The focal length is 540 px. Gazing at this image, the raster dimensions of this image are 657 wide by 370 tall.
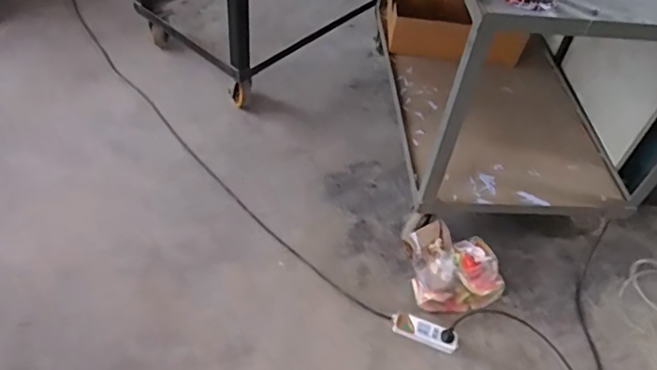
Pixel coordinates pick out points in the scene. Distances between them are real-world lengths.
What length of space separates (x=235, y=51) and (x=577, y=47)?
54.67 inches

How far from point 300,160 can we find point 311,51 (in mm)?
637

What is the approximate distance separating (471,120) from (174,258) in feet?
3.524

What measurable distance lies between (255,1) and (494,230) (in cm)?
156.4

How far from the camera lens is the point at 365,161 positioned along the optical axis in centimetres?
202.8

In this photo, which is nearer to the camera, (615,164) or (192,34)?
(615,164)

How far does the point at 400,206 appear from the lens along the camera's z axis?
186.8cm

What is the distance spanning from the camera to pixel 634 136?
1.767 metres

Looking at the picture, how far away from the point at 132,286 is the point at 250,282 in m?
0.357

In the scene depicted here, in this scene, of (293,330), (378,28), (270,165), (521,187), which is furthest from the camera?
(378,28)

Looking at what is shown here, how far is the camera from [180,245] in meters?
1.708

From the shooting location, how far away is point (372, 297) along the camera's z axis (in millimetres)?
1777

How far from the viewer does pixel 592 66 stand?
2.005 meters

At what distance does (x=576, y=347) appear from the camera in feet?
5.344

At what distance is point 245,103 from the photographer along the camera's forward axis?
2089 millimetres

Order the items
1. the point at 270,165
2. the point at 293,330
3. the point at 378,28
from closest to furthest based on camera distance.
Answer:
the point at 293,330
the point at 270,165
the point at 378,28

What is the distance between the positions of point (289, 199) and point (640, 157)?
1.247 meters

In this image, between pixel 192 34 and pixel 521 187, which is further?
pixel 192 34

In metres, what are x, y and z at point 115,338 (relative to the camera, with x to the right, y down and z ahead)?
(-0.605, 0.434, 1.539)

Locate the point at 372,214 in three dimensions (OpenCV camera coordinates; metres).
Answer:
(0.151, 0.098, 1.841)

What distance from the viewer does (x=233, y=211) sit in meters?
1.740

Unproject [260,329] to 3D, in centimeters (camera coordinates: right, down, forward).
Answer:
(-19.5, 41.1, 155.7)
